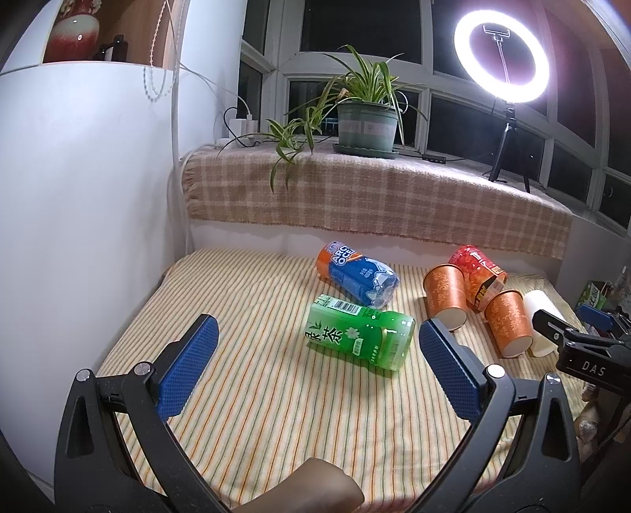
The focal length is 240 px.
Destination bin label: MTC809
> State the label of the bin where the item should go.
MTC809
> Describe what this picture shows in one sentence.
A black two-jawed gripper with blue pads reaches over a striped cloth scattered with drink containers and paper cups, in front of a windowsill with a potted plant and a lit ring light.
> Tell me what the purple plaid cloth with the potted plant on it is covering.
The plaid cloth is beige-pink, not purple; it covers the windowsill.
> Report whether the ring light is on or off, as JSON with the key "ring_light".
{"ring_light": "on"}
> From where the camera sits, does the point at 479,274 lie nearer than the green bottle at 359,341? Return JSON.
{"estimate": false}
